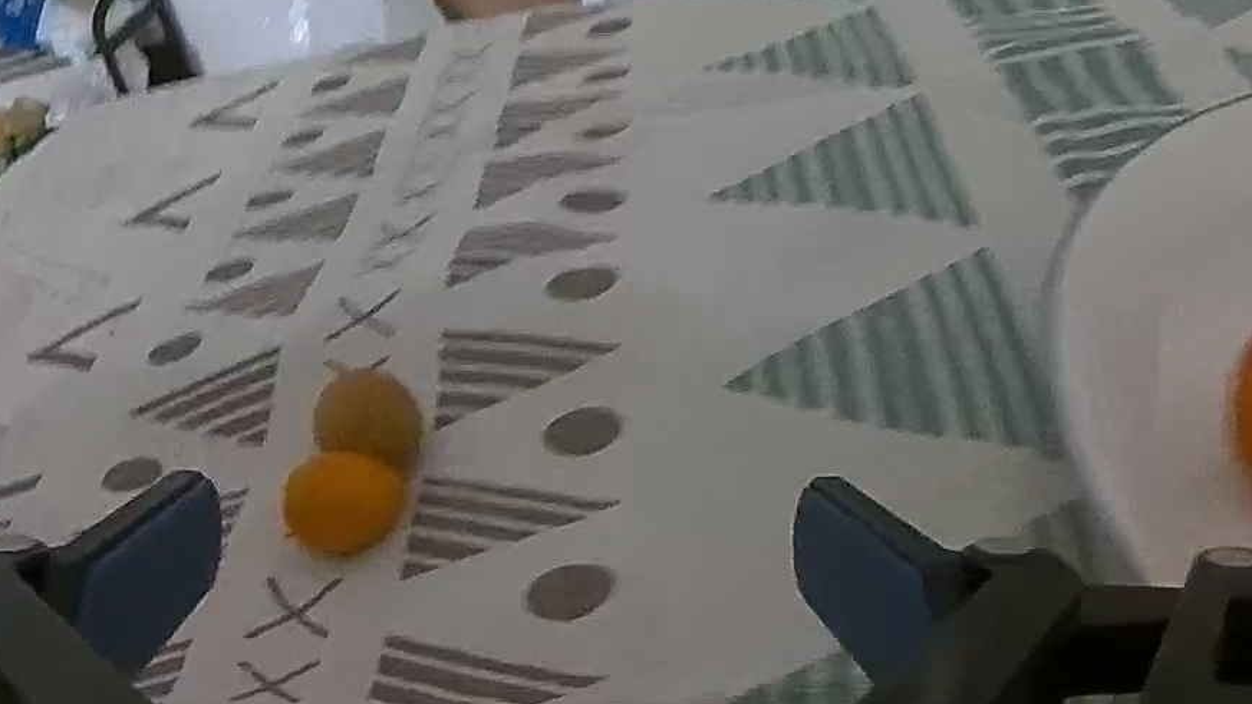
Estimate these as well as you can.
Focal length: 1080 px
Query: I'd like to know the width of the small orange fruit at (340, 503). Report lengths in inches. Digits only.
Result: 1.1
